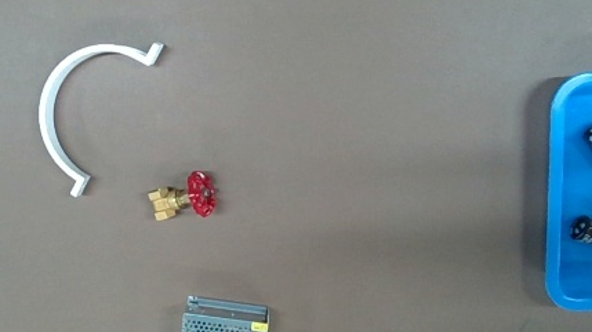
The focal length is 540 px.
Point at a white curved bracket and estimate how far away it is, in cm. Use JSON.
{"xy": [51, 91], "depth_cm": 60.2}
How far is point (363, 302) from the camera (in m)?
0.642
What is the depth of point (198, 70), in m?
0.607
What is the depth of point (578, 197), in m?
0.603
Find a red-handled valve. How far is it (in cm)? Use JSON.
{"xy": [200, 196], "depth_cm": 58.6}
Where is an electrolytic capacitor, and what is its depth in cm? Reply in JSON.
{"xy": [587, 230], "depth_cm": 58.4}
